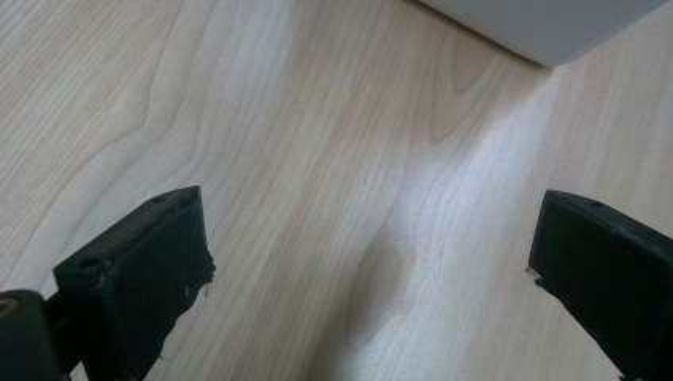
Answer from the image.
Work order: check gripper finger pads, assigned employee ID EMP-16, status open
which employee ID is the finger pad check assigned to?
Employee ID EMP-16
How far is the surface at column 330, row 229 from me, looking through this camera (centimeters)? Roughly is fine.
14 centimeters
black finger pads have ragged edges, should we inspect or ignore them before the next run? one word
Inspect
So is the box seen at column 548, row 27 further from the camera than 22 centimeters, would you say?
No
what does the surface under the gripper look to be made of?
It looks like light wood or a wood-grain laminate.
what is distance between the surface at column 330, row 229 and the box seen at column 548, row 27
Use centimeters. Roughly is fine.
13 centimeters
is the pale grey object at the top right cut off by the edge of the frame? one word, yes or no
Yes
